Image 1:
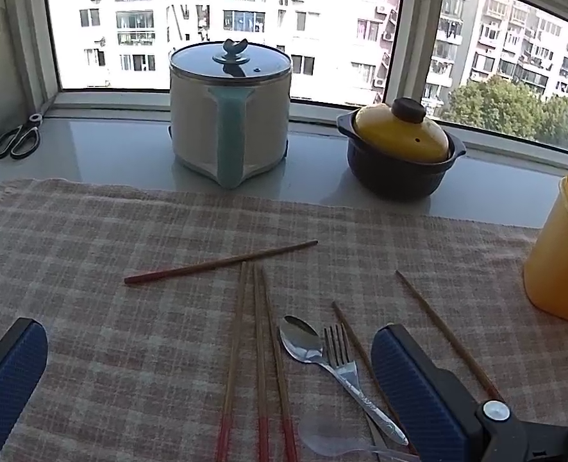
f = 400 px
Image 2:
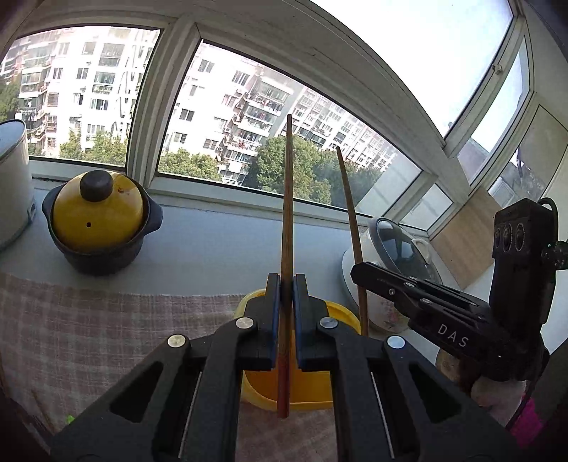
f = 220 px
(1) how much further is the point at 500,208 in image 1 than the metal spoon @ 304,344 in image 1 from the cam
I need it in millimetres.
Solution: Roughly 239 mm.
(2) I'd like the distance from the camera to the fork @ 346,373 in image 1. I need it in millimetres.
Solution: Roughly 358 mm.
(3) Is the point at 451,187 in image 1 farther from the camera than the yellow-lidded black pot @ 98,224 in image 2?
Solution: Yes.
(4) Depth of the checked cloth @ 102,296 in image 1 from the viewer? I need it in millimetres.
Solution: Roughly 378 mm.
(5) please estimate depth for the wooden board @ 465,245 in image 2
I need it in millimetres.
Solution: Roughly 1051 mm.
